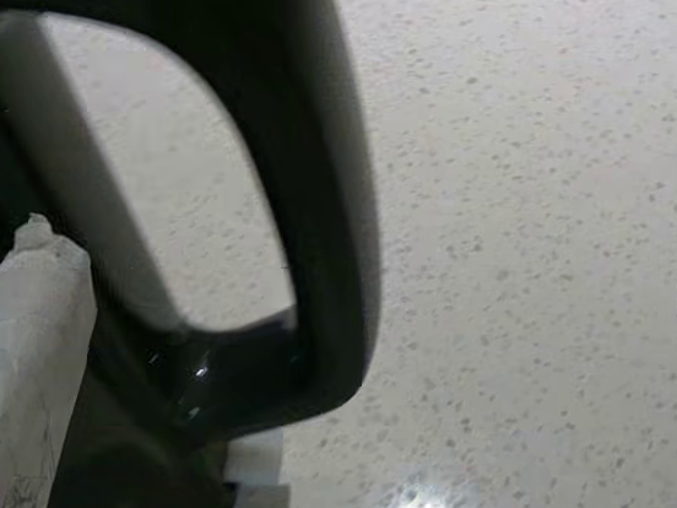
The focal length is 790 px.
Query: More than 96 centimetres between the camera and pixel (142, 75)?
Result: No.
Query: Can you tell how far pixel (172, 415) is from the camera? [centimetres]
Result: About 19.2 centimetres.
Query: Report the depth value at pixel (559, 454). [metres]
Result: About 0.263 metres.
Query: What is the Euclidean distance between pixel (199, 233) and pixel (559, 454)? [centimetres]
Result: About 17.2 centimetres.
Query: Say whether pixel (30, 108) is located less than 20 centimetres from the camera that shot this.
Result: Yes.
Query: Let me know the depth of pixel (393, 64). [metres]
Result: About 0.397 metres.
